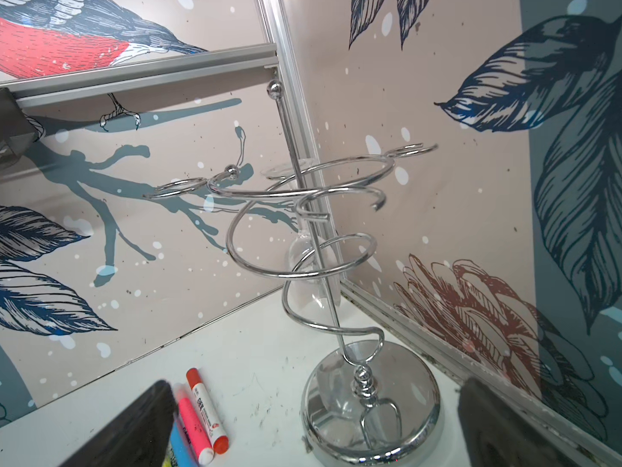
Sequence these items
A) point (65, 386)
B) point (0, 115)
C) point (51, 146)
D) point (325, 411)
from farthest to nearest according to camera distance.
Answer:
1. point (65, 386)
2. point (51, 146)
3. point (0, 115)
4. point (325, 411)

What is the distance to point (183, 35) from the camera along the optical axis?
488 millimetres

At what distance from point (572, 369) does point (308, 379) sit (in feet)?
0.893

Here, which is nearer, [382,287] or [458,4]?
[458,4]

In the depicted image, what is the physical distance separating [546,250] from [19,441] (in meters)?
0.667

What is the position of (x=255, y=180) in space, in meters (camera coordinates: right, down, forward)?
(-0.111, -0.101, 0.581)

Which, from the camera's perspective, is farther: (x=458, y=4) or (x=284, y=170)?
(x=284, y=170)

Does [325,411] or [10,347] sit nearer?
[325,411]

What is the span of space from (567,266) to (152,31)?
0.624 m

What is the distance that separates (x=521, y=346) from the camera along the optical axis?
0.999 feet

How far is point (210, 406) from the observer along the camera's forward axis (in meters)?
0.351

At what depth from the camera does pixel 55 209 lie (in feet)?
1.539

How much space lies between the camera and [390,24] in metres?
0.294

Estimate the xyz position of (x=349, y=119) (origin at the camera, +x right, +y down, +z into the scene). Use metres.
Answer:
(0.057, -0.158, 0.423)

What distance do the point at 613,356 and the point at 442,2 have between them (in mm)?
305

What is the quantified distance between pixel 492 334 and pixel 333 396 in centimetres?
19.6

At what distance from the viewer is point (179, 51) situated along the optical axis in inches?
19.26

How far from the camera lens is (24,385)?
484mm

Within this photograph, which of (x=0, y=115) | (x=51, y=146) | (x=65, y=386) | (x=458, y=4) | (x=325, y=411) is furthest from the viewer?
(x=65, y=386)

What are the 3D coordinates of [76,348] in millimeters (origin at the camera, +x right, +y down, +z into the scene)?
(-402, 184, 507)

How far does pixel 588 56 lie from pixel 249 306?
0.542 meters

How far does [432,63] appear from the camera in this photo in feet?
0.877

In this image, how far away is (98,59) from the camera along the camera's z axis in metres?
0.453
